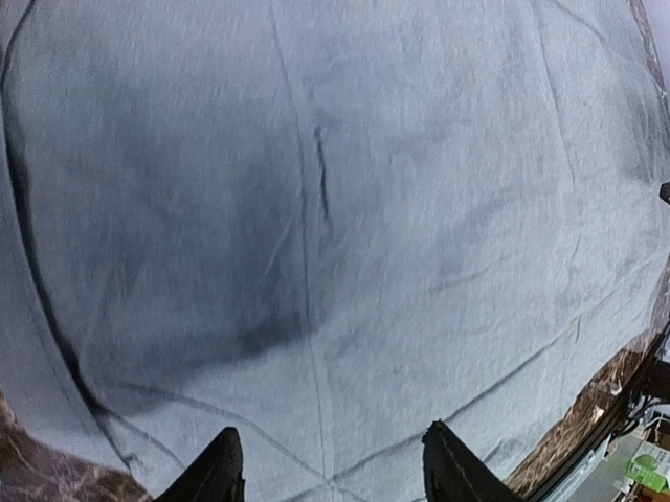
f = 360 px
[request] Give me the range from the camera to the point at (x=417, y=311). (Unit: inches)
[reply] 6.7 inches
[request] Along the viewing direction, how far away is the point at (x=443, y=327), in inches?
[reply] 7.0 inches
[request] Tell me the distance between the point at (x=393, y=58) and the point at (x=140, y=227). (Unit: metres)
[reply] 0.131 metres
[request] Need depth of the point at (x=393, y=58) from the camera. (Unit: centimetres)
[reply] 14.8 centimetres
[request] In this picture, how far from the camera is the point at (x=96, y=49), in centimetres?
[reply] 9.9 centimetres
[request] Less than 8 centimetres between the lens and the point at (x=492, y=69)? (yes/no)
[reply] no
